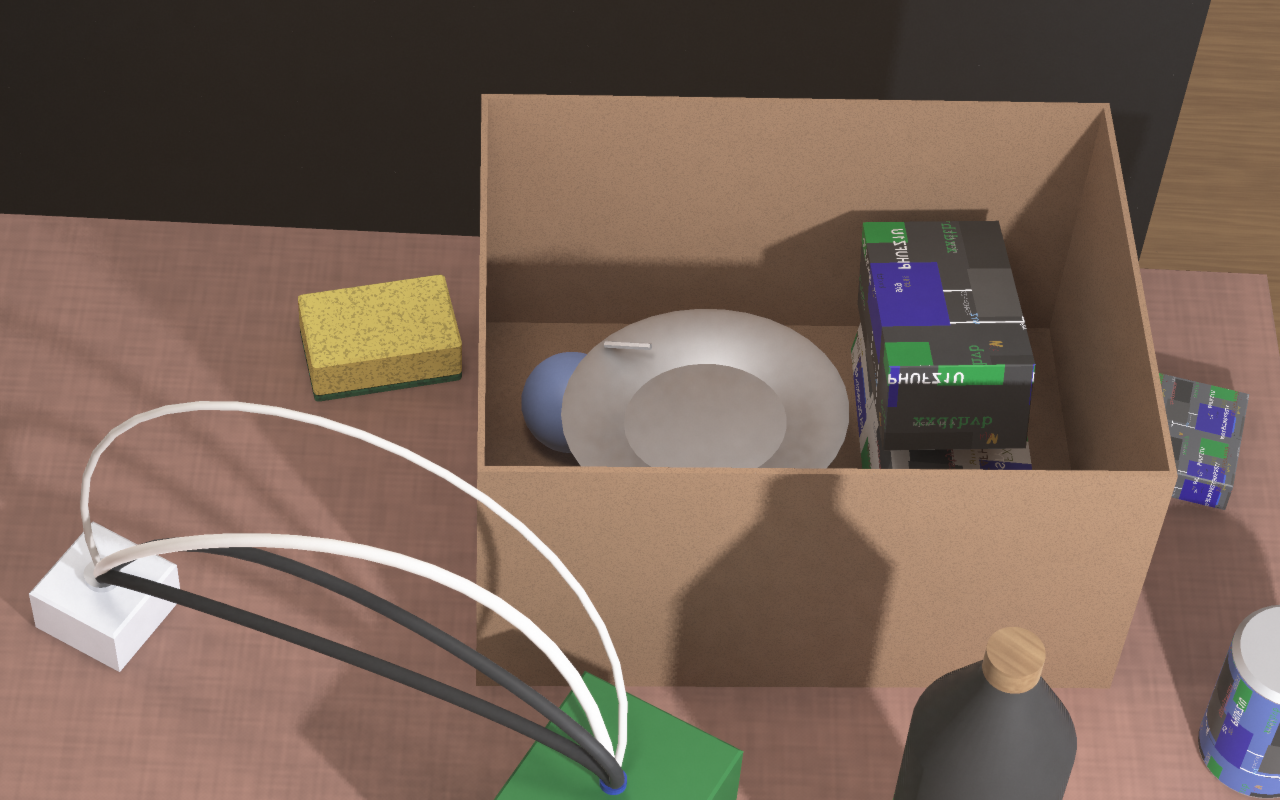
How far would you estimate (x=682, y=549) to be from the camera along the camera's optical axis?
1668mm

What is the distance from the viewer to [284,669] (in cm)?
177.6

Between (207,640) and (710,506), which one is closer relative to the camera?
(710,506)

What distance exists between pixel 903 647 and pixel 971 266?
0.252 metres

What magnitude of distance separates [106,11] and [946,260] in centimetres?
84.5

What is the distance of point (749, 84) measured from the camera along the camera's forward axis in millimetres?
2384

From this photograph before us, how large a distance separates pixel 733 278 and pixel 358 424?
0.892ft

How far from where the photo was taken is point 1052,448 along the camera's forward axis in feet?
6.276

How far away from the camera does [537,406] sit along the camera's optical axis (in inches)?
72.85

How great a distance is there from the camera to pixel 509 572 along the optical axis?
66.20 inches

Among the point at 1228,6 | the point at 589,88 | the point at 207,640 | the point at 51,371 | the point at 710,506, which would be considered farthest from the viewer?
the point at 1228,6

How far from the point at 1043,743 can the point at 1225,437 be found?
1.622 feet

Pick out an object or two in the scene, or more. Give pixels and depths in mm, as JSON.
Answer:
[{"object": "plate", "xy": [706, 396], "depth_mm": 1827}, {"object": "sponge", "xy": [380, 337], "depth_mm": 1900}]

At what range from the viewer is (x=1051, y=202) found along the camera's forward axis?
1.880 meters

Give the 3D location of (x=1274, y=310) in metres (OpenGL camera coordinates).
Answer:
(0.678, 0.096, -3.036)

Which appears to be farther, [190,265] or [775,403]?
[190,265]

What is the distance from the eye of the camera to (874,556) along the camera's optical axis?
1679 mm

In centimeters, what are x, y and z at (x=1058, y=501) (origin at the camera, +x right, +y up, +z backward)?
(24.2, -5.9, -164.1)
